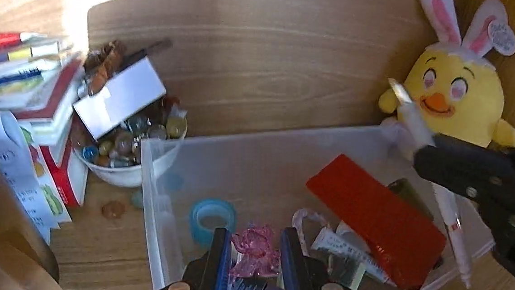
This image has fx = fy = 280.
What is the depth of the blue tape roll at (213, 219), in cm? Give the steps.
Actual size ≈ 3.8 cm
Opposite edges: (190, 228), (236, 215)
Size in the image = sqrt((236 - 190)^2 + (228 - 215)^2) = 48 px
Distance from the camera = focal length * actual size / size in the image = 280 * 3.8 / 48 = 22.2 cm
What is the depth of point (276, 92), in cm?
32.4
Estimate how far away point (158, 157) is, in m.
0.20
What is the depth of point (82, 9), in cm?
18.8
